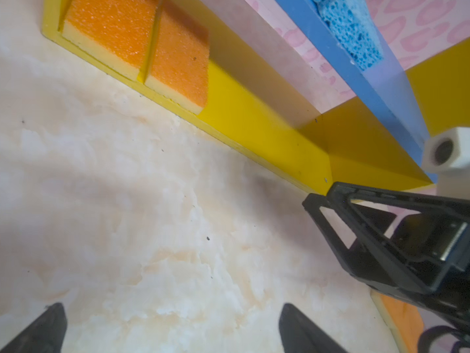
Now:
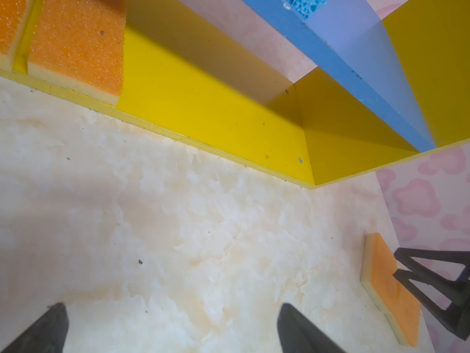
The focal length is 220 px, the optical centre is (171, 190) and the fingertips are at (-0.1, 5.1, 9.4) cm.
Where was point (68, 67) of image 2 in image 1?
[175, 83]
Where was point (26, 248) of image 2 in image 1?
[137, 211]
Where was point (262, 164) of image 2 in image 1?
[297, 178]
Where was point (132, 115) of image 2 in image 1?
[207, 123]
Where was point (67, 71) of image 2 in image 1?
[174, 85]
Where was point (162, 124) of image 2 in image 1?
[226, 134]
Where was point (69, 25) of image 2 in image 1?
[175, 51]
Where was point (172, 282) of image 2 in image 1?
[229, 260]
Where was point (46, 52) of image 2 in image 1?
[163, 70]
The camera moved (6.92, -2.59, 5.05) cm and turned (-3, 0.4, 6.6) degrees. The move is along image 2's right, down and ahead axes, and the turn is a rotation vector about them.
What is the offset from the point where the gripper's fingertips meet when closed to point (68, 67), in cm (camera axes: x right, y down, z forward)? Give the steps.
Same point in image 1: (175, 83)
Lens distortion: small
With the camera's turn undone = (175, 83) rotated by (3, -0.4, -6.6) degrees = (160, 69)
Shift in x = 160 - 68 = 92 px
Pixels from centre = 160 - 171 = -11 px
Depth = (focal length × move right - pixels from centre × move ahead) / shift = (220 × 6.92 - (-11) × 5.05) / 92 = (1522.4 - (-55.55)) / 92 = 1577.95 / 92 = 17.2 cm
Right of the camera ≈ -8.0 cm
Down from the camera ≈ -9.0 cm
From the fingertips = (right, down, depth) - fingertips = (-8.0, -9.0, 17.2) - (-0.1, 5.1, 9.4) = (-7.9, -14.1, 7.8) cm
Between the fingers? no
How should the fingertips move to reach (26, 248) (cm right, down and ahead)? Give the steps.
Same point in image 1: (137, 211)
Lens distortion: small
With the camera's turn undone = (137, 211) rotated by (3, -0.4, -6.6) degrees = (138, 203)
Shift in x = 138 - 26 = 112 px
Pixels from centre = 138 - 171 = -33 px
Depth = (focal length × move right - pixels from centre × move ahead) / shift = (220 × 6.92 - (-33) × 5.05) / 112 = (1522.4 - (-166.65)) / 112 = 1689.05 / 112 = 15.1 cm
Right of the camera ≈ -10.0 cm
Down from the camera ≈ 3.7 cm
From the fingertips = (right, down, depth) - fingertips = (-10.0, 3.7, 15.1) - (-0.1, 5.1, 9.4) = (-9.9, -1.4, 5.7) cm
Between the fingers? no
